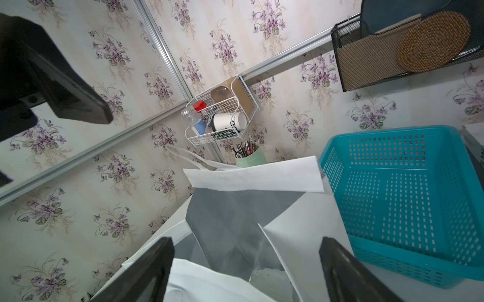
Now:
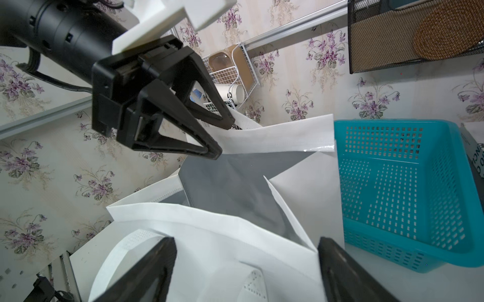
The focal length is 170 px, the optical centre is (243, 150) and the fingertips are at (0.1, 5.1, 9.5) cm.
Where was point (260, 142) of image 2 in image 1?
[254, 181]
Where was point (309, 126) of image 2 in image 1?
[296, 167]
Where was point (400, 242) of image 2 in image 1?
[416, 259]
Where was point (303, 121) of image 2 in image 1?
[290, 161]
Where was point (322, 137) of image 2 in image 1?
[309, 178]
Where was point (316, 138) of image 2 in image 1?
[304, 179]
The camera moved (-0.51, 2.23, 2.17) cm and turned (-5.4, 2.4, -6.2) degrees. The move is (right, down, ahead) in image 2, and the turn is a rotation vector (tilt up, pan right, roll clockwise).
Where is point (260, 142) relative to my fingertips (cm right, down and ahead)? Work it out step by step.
Same point in image 1: (254, 181)
Lens distortion: small, but non-square pixels can throw off triangulation
Depth by eye ≈ 18.7 cm
Right of the camera = (x − centre x) × depth ÷ focal length = (260 − 243) × 18.7 ÷ 170 = 1.9 cm
Down from the camera = (y − centre y) × depth ÷ focal length = (142 − 150) × 18.7 ÷ 170 = -0.9 cm
From the fingertips = (right, down, depth) − fingertips = (1.9, -0.9, 18.7) − (0.1, 5.1, 9.5) = (1.8, -6.0, 9.2) cm
Between the fingers? no
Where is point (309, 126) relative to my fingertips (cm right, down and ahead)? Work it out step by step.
Same point in image 1: (296, 167)
Lens distortion: small, but non-square pixels can throw off triangulation
Depth by eye ≈ 15.1 cm
Right of the camera ≈ 5.9 cm
Down from the camera ≈ -1.9 cm
From the fingertips = (right, down, depth) − fingertips = (5.9, -1.9, 15.1) − (0.1, 5.1, 9.5) = (5.8, -7.0, 5.6) cm
Between the fingers? no
